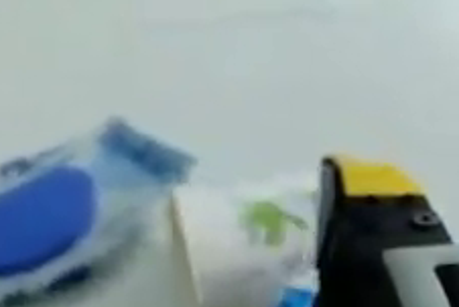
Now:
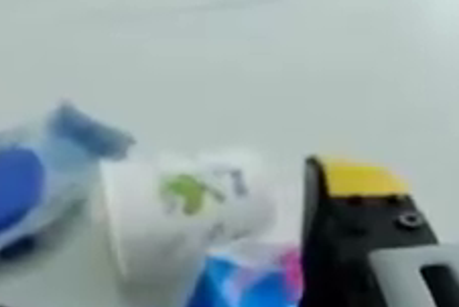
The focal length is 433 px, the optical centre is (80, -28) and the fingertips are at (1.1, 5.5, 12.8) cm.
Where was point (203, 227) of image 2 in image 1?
[284, 257]
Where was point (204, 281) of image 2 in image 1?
out of view
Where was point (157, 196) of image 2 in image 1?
[239, 226]
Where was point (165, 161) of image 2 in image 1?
[242, 187]
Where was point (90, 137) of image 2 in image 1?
[146, 156]
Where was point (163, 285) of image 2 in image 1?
out of view
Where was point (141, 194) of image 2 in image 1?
[221, 223]
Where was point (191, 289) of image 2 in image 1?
out of view
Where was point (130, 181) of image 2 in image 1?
[207, 209]
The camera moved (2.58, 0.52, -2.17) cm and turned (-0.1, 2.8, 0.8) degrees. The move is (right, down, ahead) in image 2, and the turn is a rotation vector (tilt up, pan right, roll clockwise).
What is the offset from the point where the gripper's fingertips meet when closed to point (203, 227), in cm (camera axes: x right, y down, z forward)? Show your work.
In image 1: (284, 257)
Lens distortion: too large to triangulate
Depth by eye: about 16.7 cm
Right of the camera: about 5.6 cm
Down from the camera: about 11.6 cm
Offset = (right, down, depth) - fingertips = (5.6, 11.6, 16.7) - (1.1, 5.5, 12.8) = (4.5, 6.1, 3.9) cm
If I closed now, would that point be between the fingertips? no
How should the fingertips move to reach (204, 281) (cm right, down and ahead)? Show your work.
In image 1: out of view, so can't triangulate
Depth by eye: about 14.7 cm
Right of the camera: about 5.3 cm
Down from the camera: about 13.5 cm
Offset = (right, down, depth) - fingertips = (5.3, 13.5, 14.7) - (1.1, 5.5, 12.8) = (4.2, 8.0, 1.9) cm
If I closed now, would that point be between the fingertips? no
